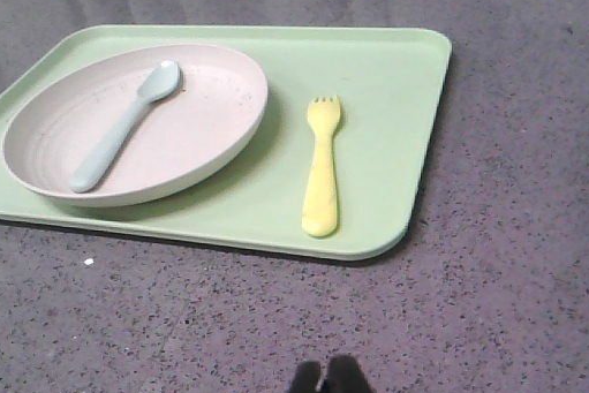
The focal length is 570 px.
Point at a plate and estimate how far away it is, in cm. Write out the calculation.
Position in the image: (197, 128)
Endpoints: (6, 165), (267, 88)
Span in pixels = √((267 - 6)² + (165 - 88)²) = 272 px
True span ≈ 19.0 cm
Distance = focal length · true span / span in pixels = 570 · 19.0 / 272 = 39.8 cm
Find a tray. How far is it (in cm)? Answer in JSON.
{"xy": [385, 73], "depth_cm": 46.9}
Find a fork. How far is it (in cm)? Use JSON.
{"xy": [323, 111], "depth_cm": 42.9}
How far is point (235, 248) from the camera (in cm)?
35.3
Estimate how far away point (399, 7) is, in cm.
55.4
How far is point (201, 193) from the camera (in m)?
0.389
